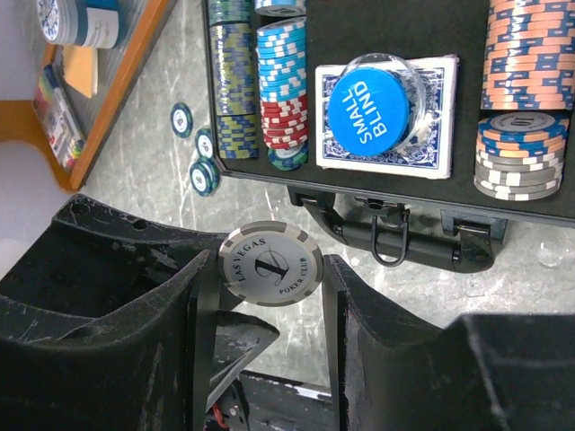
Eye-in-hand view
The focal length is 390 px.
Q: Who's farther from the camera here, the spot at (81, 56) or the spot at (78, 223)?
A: spot at (81, 56)
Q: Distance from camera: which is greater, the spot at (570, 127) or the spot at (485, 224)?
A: spot at (485, 224)
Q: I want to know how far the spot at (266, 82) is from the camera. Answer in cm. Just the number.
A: 27.3
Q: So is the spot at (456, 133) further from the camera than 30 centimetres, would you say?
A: No
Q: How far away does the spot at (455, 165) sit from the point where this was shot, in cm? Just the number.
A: 21.7
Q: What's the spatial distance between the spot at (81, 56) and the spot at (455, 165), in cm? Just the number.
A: 52.1
